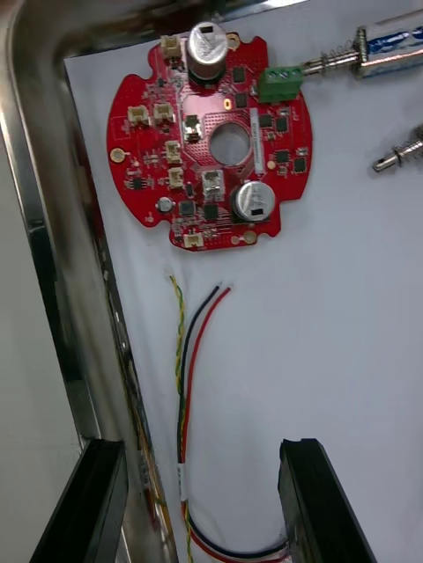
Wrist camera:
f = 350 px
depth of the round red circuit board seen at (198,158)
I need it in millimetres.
153mm
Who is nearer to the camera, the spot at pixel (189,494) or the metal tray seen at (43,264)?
the metal tray seen at (43,264)
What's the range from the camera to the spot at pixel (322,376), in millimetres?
172mm
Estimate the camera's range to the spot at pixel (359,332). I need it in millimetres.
166mm
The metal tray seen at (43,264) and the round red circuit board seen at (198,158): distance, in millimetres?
81mm
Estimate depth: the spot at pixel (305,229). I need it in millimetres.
161mm
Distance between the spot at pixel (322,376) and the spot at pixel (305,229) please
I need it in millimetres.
73mm
